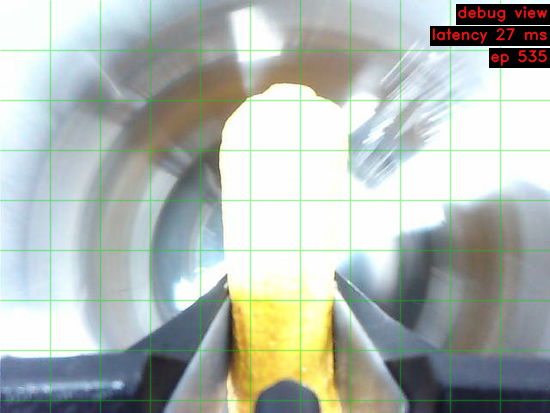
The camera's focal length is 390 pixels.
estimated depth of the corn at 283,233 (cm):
10.0
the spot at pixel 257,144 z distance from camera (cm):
9.8
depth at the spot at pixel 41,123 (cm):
26.9
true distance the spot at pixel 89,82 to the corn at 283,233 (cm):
22.4
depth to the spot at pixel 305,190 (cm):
10.0
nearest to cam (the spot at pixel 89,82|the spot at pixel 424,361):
spot at pixel 424,361
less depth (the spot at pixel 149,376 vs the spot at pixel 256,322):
spot at pixel 149,376
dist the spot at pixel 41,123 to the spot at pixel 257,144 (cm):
23.7
